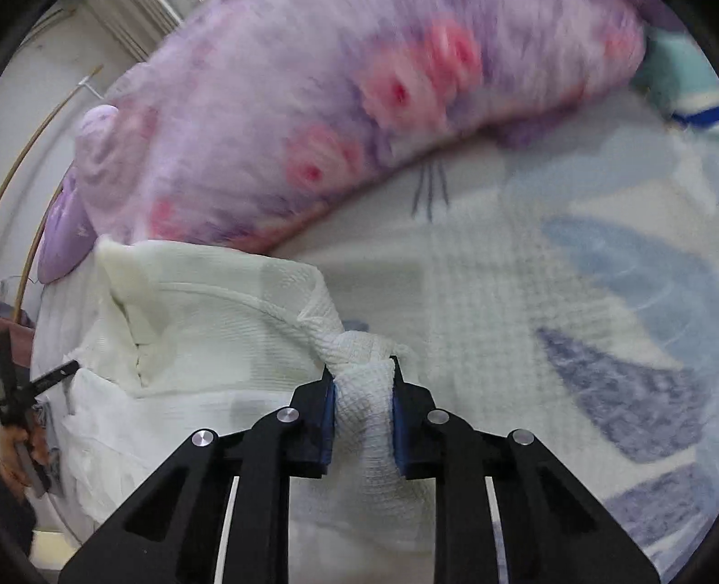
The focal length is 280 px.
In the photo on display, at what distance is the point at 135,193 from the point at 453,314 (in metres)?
0.370

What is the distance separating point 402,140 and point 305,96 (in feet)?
0.199

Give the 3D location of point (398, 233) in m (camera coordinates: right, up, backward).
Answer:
(0.024, 0.036, -0.170)

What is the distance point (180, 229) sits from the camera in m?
0.166

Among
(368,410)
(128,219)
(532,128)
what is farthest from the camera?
(128,219)

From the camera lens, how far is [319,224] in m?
0.189

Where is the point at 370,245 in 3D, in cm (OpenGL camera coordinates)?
(0.7, 2.9, -17.3)

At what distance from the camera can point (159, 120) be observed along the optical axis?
8.22 inches

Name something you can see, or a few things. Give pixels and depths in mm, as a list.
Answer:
- purple quilt [313,106]: 122 mm

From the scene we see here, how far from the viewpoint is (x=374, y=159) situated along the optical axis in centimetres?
15.3

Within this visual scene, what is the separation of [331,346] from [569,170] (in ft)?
0.653

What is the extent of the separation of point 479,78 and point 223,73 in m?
0.172

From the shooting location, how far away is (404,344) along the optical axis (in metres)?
0.148

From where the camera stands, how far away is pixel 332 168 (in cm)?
14.8

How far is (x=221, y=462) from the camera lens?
0.061 meters

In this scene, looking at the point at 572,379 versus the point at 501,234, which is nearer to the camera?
the point at 572,379

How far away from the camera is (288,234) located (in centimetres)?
18.9

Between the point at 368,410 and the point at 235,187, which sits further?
the point at 235,187
